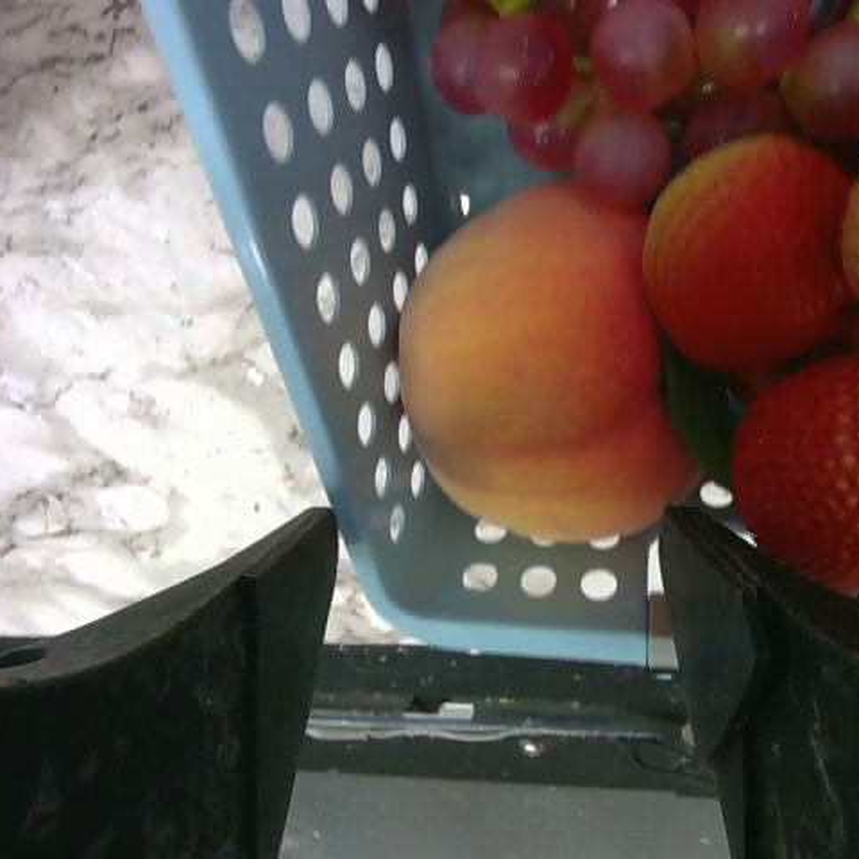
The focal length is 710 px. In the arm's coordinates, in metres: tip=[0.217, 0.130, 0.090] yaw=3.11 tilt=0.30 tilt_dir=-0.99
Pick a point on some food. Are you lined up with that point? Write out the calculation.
Food: at (856, 451)
Where the gripper would land: (499, 517)
Gap right in the picture ≈ 0.060 m
Gap up in the picture ≈ 0.038 m
Picture right, in the arm's axes = (cos(yaw), sin(yaw)) = (cos(3.11), sin(3.11)) = (-1.000, 0.032)
Picture up, in the arm's axes = (-sin(yaw), cos(yaw)) = (-0.032, -1.000)
Move = gap right × picture right + gap up × picture up = 0.060 × (-1.000, 0.032) + 0.038 × (-0.032, -1.000) = (-0.061, -0.036) m
New position = tip + move = (0.217, 0.130) + (-0.061, -0.036) = (0.156, 0.094) m
Length of the move = √((-0.061)² + (-0.036)²) = 0.071 m
Lined up (within 0.02 m)? 0.071 ≥ 0.02, so no
